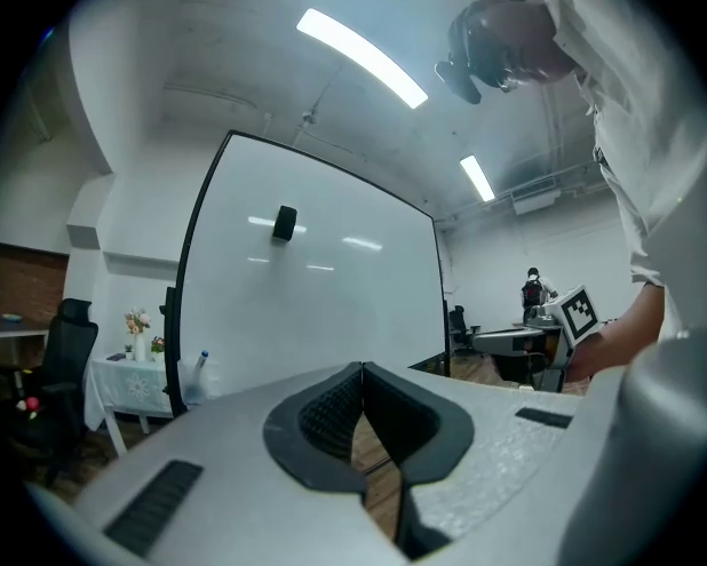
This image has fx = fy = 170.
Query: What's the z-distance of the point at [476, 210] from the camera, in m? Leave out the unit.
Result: 3.146
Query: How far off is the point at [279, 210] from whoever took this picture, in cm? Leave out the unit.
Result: 48.5
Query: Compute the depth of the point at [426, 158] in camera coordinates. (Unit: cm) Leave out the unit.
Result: 226.1
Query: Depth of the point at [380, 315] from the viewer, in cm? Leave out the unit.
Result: 70.0
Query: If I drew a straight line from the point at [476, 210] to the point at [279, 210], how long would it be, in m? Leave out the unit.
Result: 4.191
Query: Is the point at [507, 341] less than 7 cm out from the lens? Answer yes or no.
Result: no
